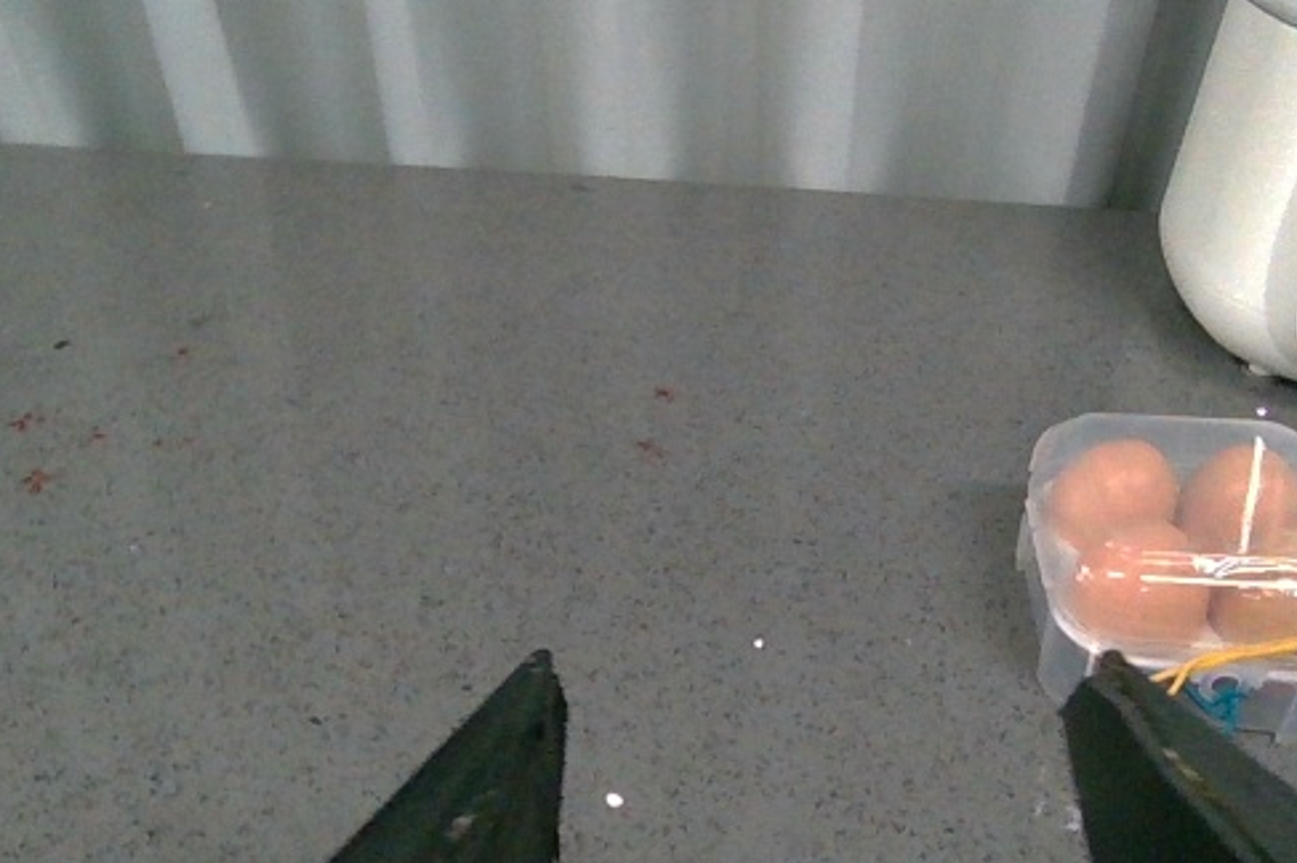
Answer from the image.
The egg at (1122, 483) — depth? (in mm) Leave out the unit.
354
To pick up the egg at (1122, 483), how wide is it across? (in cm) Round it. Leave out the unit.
5
